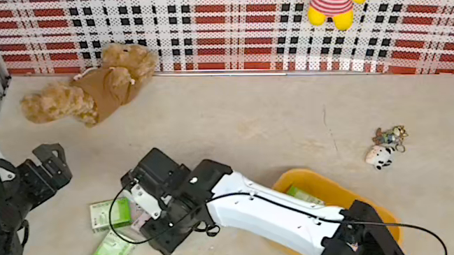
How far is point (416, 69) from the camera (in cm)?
127.1
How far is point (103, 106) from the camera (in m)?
1.08
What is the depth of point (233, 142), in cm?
111.4
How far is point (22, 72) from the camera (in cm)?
127.9
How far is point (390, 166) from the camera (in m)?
1.07
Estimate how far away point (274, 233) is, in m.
0.64
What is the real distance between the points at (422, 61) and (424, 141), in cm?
24.9
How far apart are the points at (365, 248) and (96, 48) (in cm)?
84.1
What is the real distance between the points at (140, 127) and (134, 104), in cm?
6.5
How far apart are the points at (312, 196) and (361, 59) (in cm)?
44.3
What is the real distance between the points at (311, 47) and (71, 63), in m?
0.60
